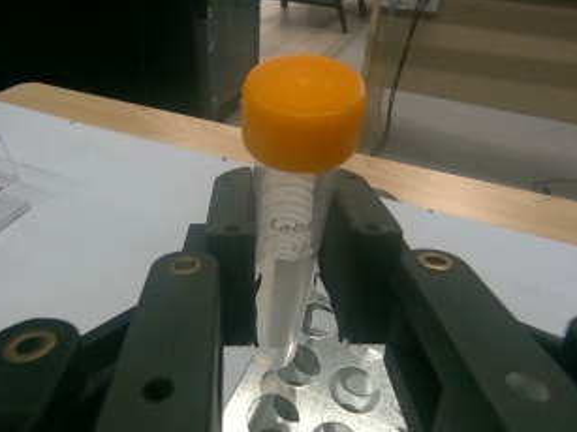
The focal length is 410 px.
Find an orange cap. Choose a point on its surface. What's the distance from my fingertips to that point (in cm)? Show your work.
Where the fingertips would meet: at (289, 230), depth ≈ 11.2 cm
Orange cap: at (303, 98), depth ≈ 5.7 cm
Ahead = object depth - fingertip depth = 5.7 - 11.2 = -5.5 cm
Right of the fingertips ≈ -0.2 cm
Down from the fingertips ≈ -2.2 cm
Total distance = √(ahead² + right² + down²) = √((-5.5)² + (-0.2)² + (-2.2)²) = 5.9 cm
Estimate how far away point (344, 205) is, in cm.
8.1
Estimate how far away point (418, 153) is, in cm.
175.3
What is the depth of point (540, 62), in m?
1.201
